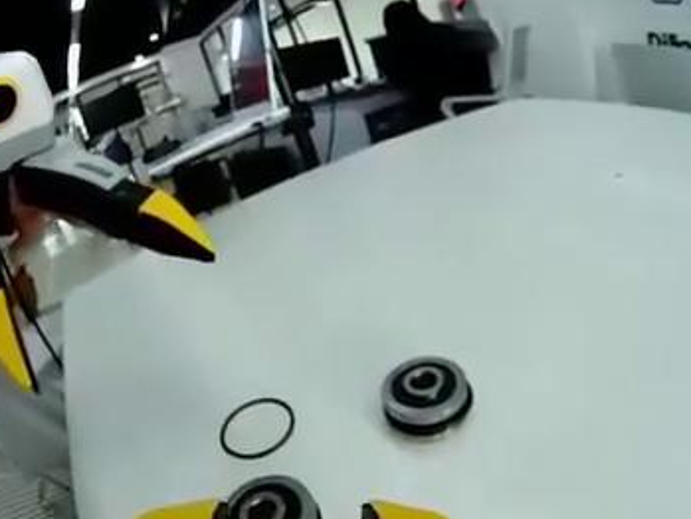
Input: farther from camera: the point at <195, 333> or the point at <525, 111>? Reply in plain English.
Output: The point at <525, 111>, I'd say.
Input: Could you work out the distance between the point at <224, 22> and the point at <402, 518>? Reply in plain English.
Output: 546.6 cm
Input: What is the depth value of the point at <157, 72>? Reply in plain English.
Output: Around 437.4 cm.
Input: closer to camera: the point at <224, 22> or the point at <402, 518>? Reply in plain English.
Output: The point at <402, 518> is nearer.
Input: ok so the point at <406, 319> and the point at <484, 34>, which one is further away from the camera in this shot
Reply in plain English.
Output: the point at <484, 34>
